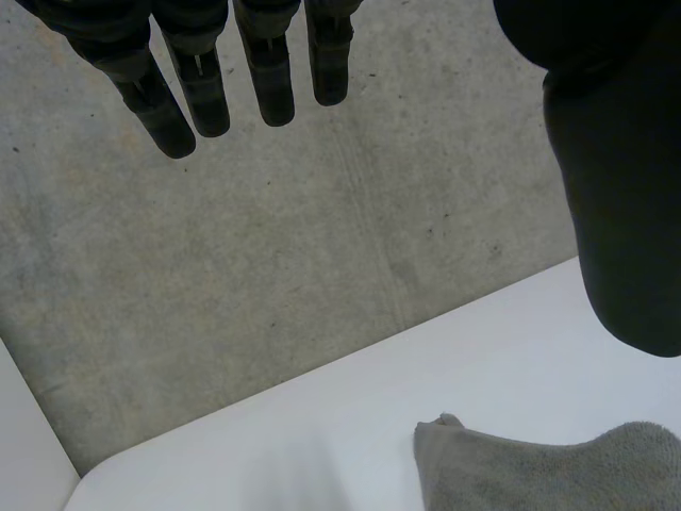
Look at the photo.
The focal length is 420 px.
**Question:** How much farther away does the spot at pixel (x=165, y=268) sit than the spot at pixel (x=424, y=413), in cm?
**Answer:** 11.3

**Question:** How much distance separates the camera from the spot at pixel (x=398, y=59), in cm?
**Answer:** 66.3

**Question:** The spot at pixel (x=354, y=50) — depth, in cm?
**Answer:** 64.5

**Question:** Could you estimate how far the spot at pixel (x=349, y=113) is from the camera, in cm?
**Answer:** 65.8

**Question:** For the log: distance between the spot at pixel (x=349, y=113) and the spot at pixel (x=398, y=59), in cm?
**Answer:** 11.9

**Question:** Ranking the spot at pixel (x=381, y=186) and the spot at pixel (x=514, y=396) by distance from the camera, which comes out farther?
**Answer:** spot at pixel (x=381, y=186)

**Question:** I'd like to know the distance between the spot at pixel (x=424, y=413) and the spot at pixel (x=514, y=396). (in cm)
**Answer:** 11.0

